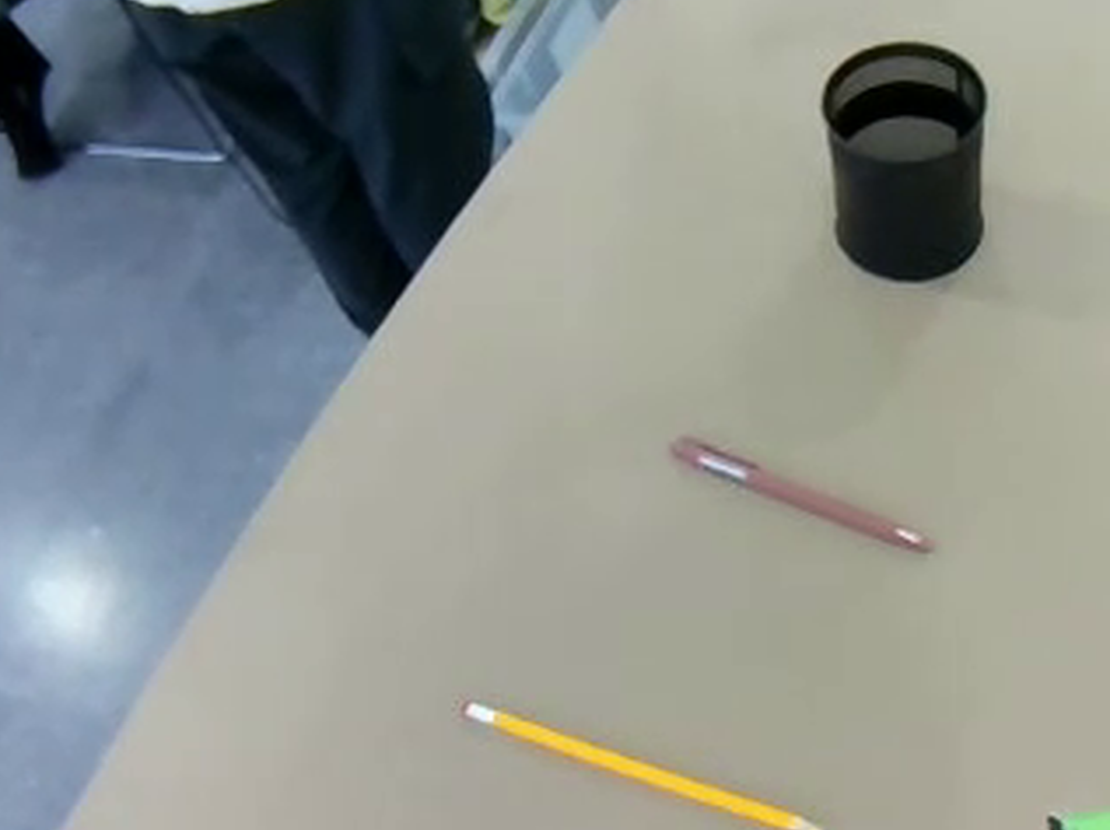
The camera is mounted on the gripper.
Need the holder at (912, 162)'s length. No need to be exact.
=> 13 cm
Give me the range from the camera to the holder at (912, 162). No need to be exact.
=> 58 cm
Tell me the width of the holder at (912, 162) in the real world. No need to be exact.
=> 8 cm
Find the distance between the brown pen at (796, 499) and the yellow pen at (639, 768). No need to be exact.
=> 15 cm
